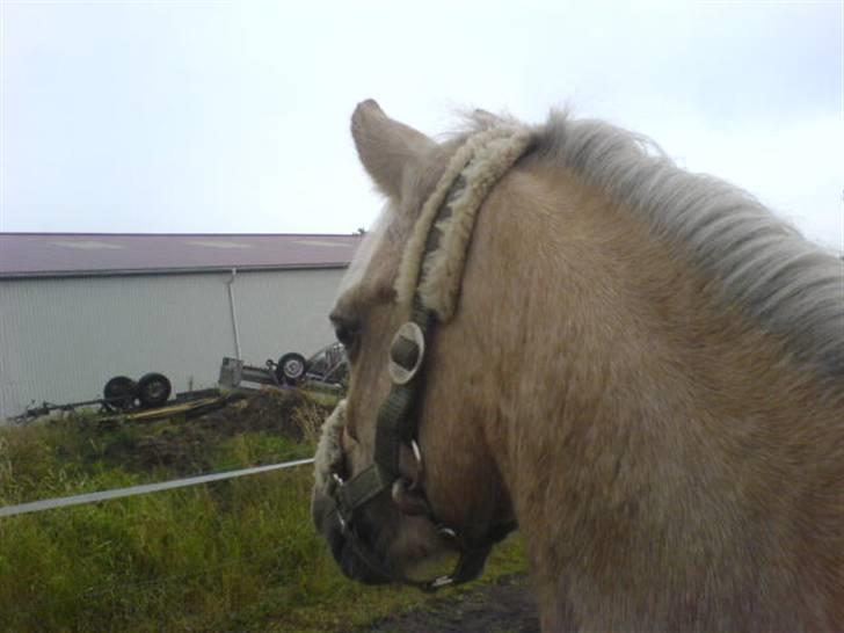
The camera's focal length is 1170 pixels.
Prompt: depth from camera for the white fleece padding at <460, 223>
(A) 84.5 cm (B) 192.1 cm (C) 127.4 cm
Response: C

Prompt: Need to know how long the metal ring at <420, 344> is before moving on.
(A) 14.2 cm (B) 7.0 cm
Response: B

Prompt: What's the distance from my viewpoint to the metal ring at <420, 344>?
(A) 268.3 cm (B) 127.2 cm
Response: B

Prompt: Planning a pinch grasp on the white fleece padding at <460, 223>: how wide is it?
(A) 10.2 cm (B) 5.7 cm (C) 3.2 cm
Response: B

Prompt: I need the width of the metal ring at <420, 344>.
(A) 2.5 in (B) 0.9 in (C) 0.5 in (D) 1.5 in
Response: D

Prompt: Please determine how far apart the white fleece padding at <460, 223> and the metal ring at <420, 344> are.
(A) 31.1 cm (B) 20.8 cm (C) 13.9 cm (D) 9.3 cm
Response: C

